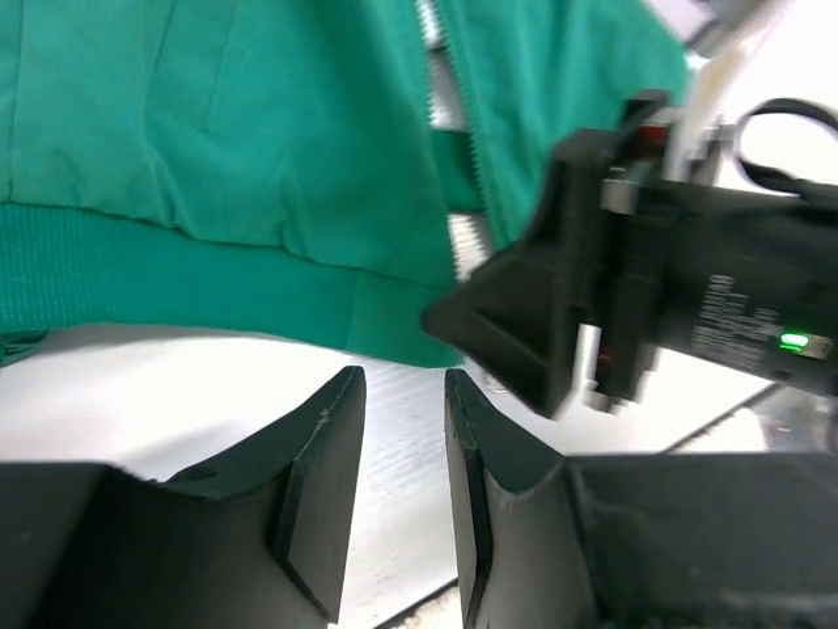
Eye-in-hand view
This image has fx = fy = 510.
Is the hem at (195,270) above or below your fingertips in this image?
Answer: above
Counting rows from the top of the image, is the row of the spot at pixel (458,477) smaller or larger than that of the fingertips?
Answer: larger
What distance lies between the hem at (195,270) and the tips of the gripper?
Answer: approximately 10.2 cm
